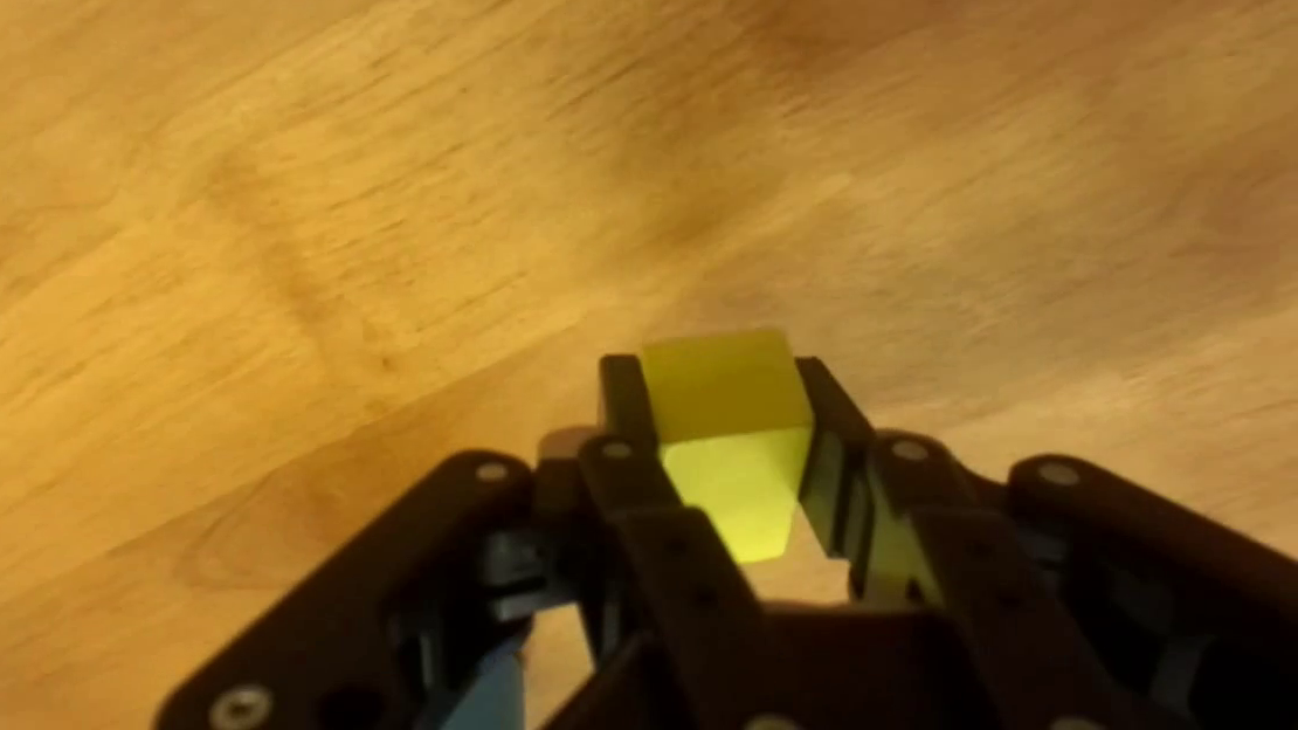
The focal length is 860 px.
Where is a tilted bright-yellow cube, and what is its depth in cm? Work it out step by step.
Location: (739, 479)
Opposite edges: (715, 333), (761, 560)
Size in pixels = √((761 - 715)² + (560 - 333)²) = 232 px
Physical size ≈ 4.3 cm
Distance = focal length · physical size / size in pixels = 860 · 4.3 / 232 = 15.9 cm
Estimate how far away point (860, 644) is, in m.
0.09
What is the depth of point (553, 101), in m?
0.18
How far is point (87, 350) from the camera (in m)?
0.23
